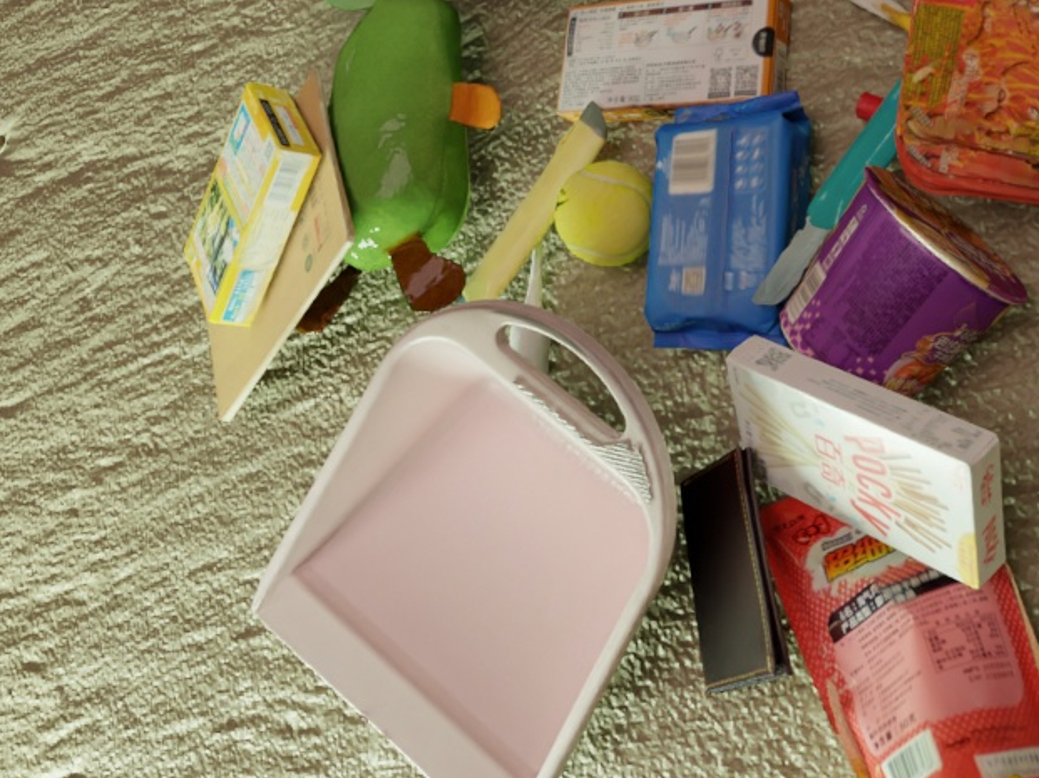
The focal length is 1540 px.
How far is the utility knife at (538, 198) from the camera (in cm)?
97.0
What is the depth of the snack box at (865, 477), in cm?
78.8
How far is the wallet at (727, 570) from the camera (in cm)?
84.5
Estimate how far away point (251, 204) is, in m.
1.000
